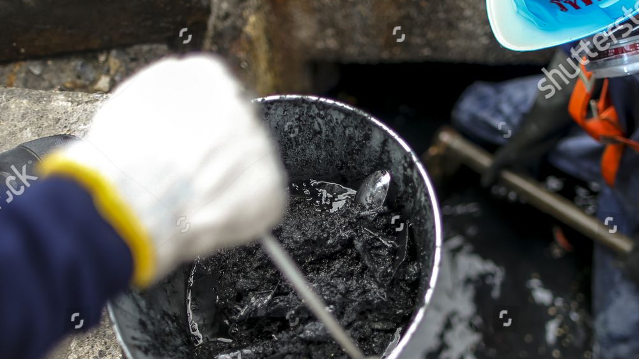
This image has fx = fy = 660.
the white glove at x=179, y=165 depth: 46.5cm
